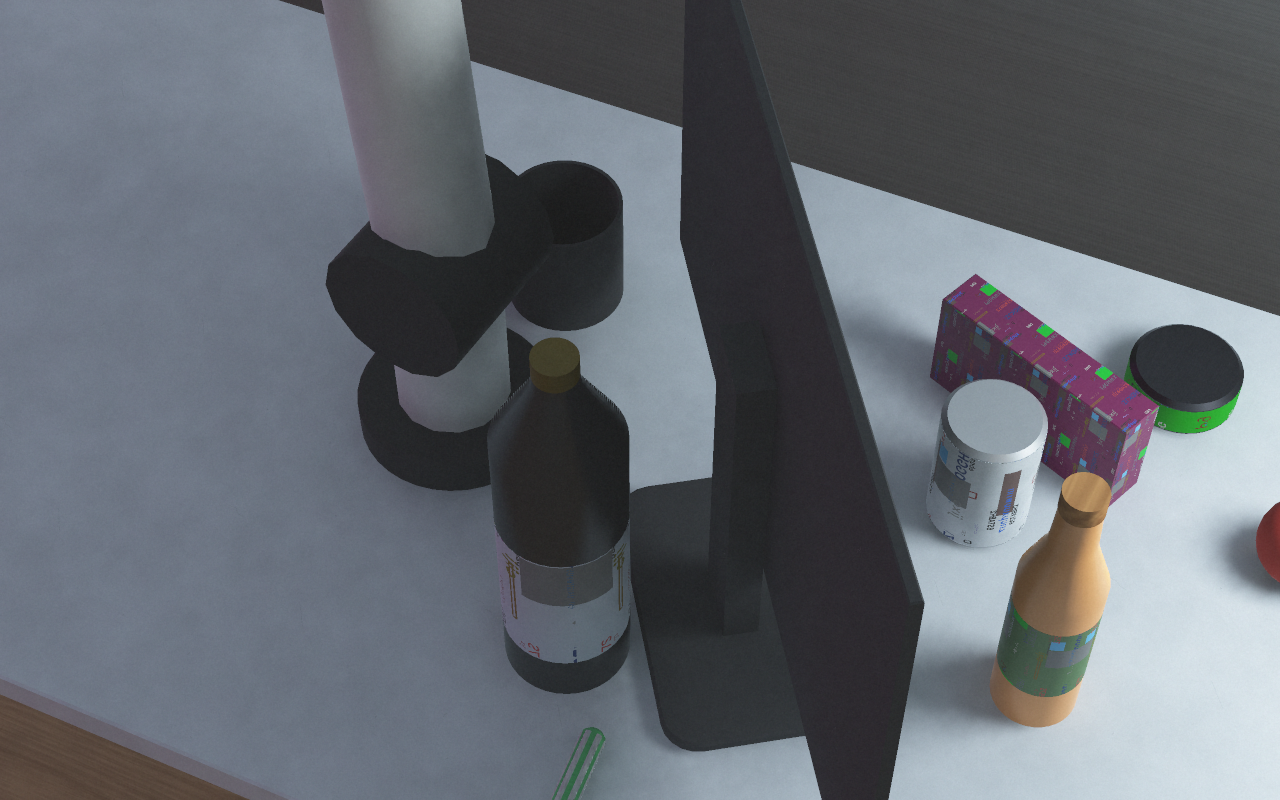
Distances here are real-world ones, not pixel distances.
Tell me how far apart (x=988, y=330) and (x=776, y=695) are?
313 millimetres

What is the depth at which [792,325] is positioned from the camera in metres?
1.261

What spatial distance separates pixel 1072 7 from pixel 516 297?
543 mm

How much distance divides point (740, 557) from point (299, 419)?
39.3 cm

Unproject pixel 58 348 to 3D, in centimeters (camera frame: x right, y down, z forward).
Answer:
(-45.0, -4.0, 171.4)

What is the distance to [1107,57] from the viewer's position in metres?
1.889

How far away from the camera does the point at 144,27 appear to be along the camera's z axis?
6.368ft

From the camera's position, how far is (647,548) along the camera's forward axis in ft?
5.202

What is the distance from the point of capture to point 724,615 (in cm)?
151.9

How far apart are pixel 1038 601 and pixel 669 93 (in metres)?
0.890

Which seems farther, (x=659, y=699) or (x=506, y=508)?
(x=659, y=699)

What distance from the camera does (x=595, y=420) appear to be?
1.334m

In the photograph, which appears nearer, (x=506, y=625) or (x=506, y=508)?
(x=506, y=508)

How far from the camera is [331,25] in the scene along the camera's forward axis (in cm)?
134.9

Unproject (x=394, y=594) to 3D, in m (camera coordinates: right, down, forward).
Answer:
(-0.174, 0.138, 1.573)

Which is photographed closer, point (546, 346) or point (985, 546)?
point (546, 346)

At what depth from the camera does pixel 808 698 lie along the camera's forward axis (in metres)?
1.381

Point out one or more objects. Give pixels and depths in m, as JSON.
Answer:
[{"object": "box", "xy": [1052, 372], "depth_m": 1.580}]
